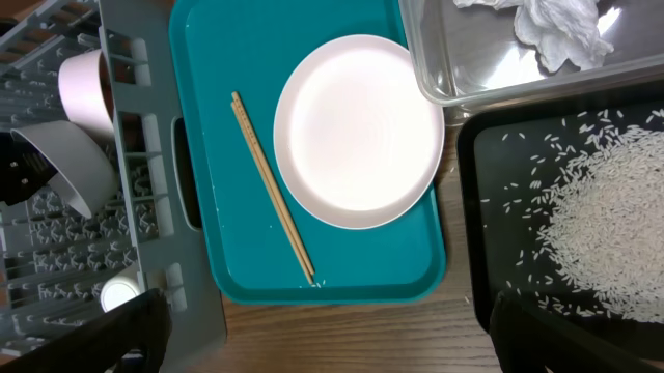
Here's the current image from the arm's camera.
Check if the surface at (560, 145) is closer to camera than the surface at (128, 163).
yes
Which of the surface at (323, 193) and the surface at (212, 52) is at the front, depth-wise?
surface at (323, 193)
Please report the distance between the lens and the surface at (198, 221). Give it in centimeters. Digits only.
45
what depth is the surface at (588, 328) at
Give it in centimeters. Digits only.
27
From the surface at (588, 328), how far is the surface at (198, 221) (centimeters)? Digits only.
43
